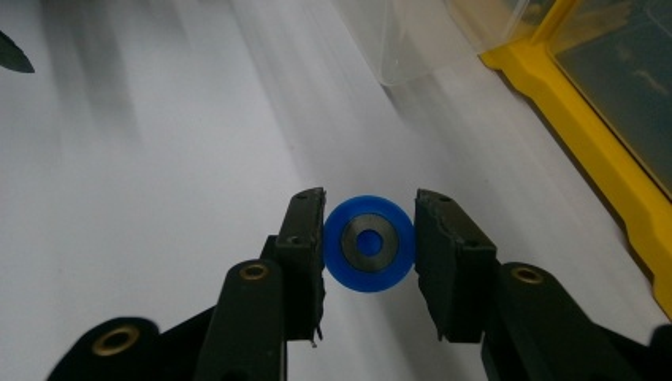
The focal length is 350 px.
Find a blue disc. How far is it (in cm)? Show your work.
Position in the image: (370, 234)
Endpoints: (369, 196), (369, 291)
Size in the image = 291 - 196 = 95 px
Actual size ≈ 2.3 cm
Depth = focal length × actual size / size in the image = 350 × 2.3 / 95 = 8.5 cm
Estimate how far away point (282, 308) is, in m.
0.059
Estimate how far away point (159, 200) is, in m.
0.179
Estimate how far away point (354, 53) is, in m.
0.212
